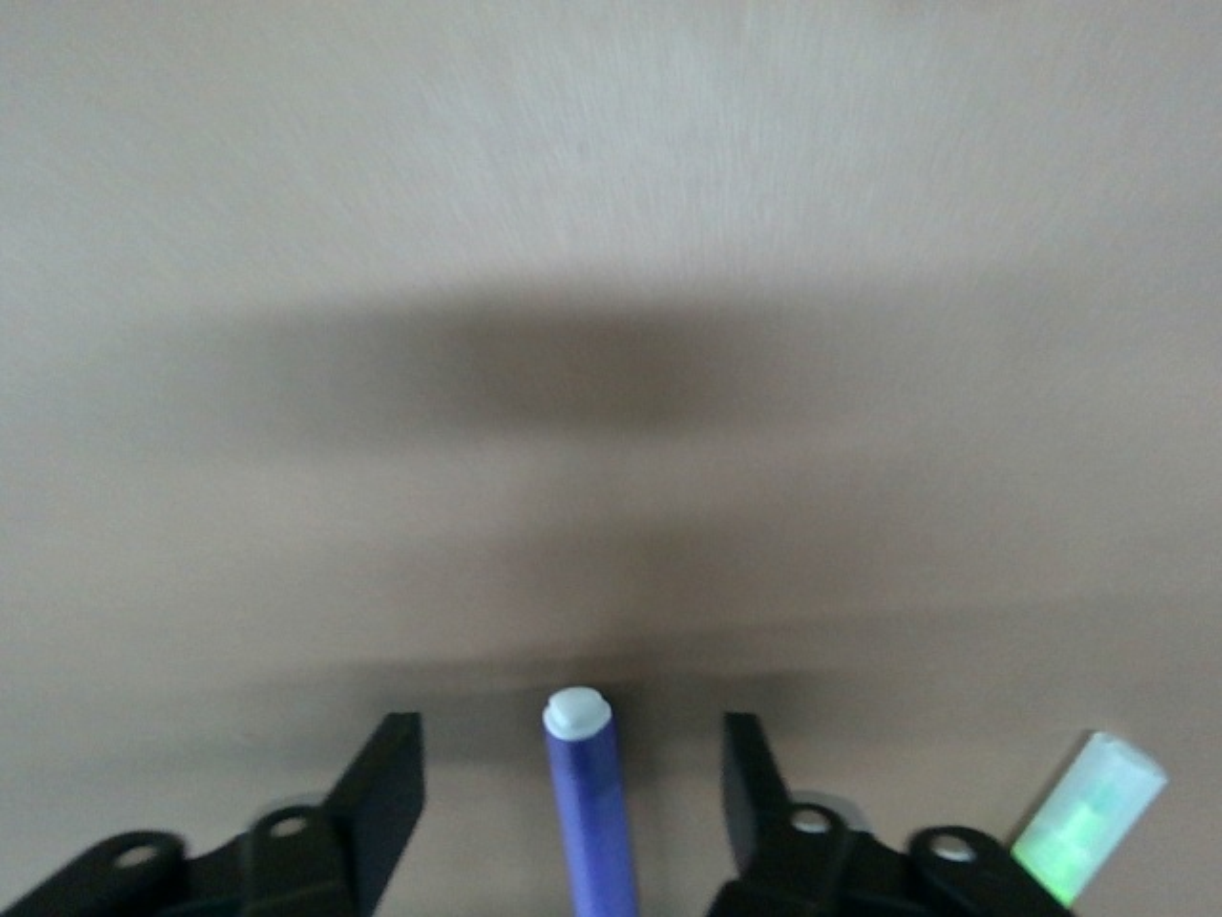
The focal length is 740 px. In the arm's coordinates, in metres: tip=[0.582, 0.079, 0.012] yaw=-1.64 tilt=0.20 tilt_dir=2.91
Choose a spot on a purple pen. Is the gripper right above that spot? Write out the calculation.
Purple pen: pixel (587, 801)
Spot straight below the gripper: (571, 742)
Offset right in the image ≈ 0.003 m
Offset up in the image ≈ -0.017 m
Image right, in the arm's axes = (cos(yaw), sin(yaw)) = (cos(-1.64), sin(-1.64)) = (-0.069, -0.998)
Image up, in the arm's axes = (-sin(yaw), cos(yaw)) = (0.998, -0.069)
Move = offset right × image right + offset up × image up = 0.003 × (-0.069, -0.998) + (-0.017) × (0.998, -0.069) = (-0.017, -0.002) m
Target = tip + move = (0.582, 0.079) + (-0.017, -0.002) = (0.565, 0.077) m
Length of the move = √((-0.017)² + (-0.002)²) = 0.017 m
Lined up (within 0.02 m)? 0.017 < 0.02, so yes
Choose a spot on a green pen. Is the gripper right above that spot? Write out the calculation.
Green pen: pixel (1089, 816)
Spot straight below the gripper: (571, 742)
Offset right in the image ≈ 0.121 m
Offset up in the image ≈ -0.025 m
Image right, in the arm's axes = (cos(yaw), sin(yaw)) = (cos(-1.64), sin(-1.64)) = (-0.069, -0.998)
Image up, in the arm's axes = (-sin(yaw), cos(yaw)) = (0.998, -0.069)
Move = offset right × image right + offset up × image up = 0.121 × (-0.069, -0.998) + (-0.025) × (0.998, -0.069) = (-0.033, -0.119) m
Target = tip + move = (0.582, 0.079) + (-0.033, -0.119) = (0.549, -0.040) m
Length of the move = √((-0.033)² + (-0.119)²) = 0.123 m
Lined up (within 0.02 m)? 0.123 ≥ 0.02, so no
